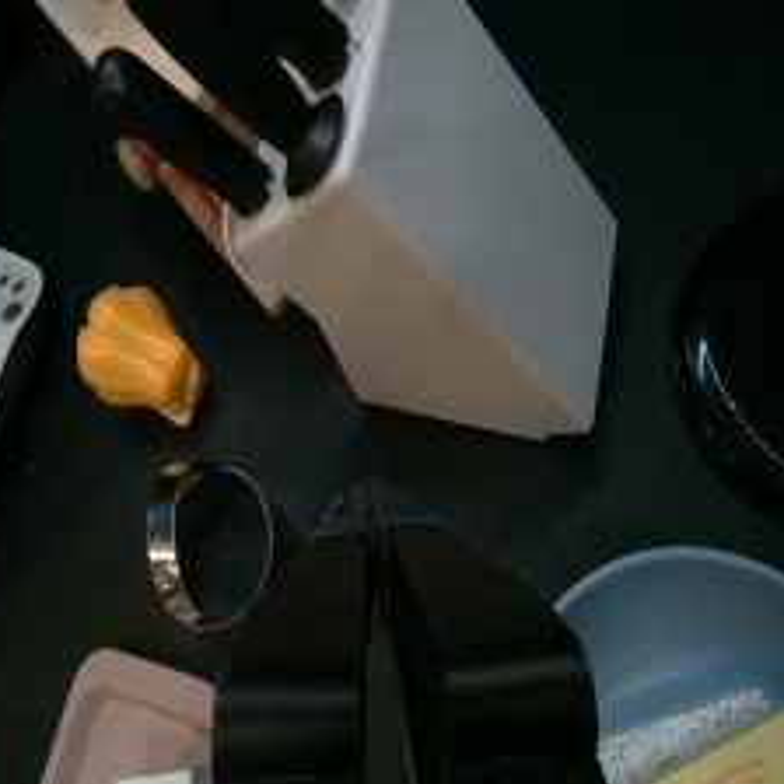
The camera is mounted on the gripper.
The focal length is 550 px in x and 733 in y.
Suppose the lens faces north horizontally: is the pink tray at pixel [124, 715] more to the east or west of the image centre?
West
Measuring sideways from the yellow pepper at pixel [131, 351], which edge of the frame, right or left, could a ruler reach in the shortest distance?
Left
